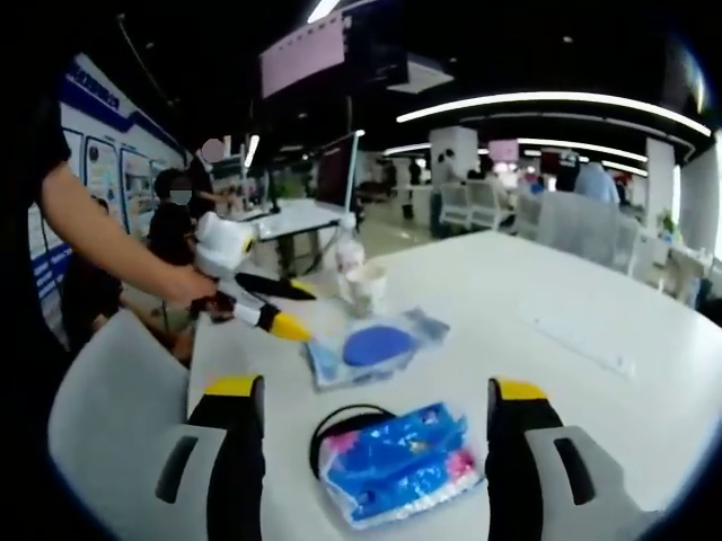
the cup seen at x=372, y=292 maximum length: 0.096 meters
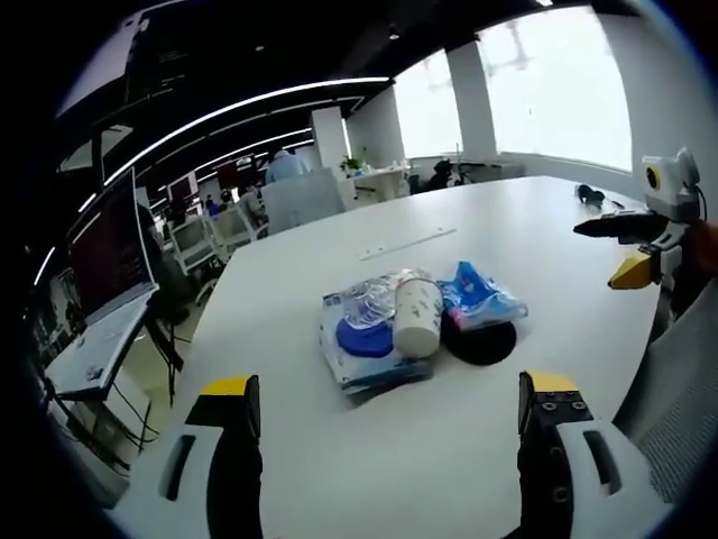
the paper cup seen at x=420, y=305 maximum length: 0.098 meters
